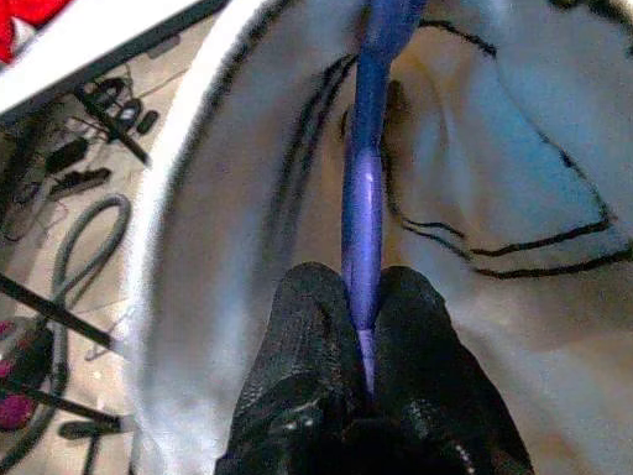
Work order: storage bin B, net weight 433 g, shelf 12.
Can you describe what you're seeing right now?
My black gripper fingers are around a slim purple object over a pale container or cloth with dark lines, with a table edge, cables and a grey hose on the floor to the left.
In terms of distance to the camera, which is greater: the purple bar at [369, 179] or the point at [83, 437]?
the point at [83, 437]
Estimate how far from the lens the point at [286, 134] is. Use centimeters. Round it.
10 cm
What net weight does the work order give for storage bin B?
433 g
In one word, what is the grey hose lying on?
Floor
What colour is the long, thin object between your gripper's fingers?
Purple
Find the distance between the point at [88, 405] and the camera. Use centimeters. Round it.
101 cm
